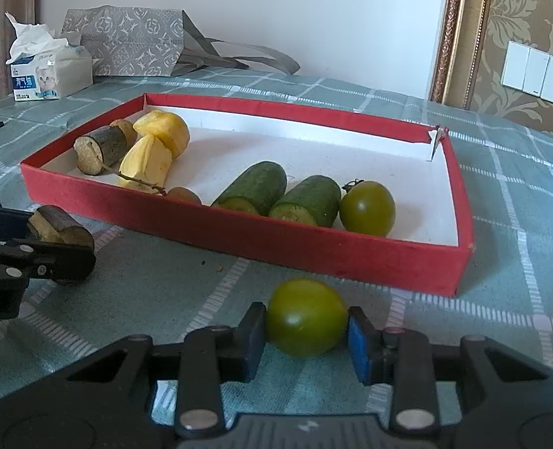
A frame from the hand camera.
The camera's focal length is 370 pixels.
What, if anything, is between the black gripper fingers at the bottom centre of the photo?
A round green tomato is between the gripper fingers.
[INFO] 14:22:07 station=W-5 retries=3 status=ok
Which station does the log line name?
W-5
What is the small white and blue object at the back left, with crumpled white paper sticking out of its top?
A pack of tissues
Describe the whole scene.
A shallow box with red sides and a white inside sits on a table covered by a blue-green cloth with pale lines, holding several green, yellow and brown pieces that look like vegetables. Black gripper fingers in front are around a round green tomato, and another dark gripper part is at the left with a brownish piece. Behind the box are a tissue pack and a gray patterned bag, with a white wall and patterned wallpaper beyond.
Checking: how far is the grey bag seen at (130, 39) from my camera right now?
554 mm
Now find how far the green tomato seen at (367, 206) is from the red tray seen at (239, 247).
77 mm
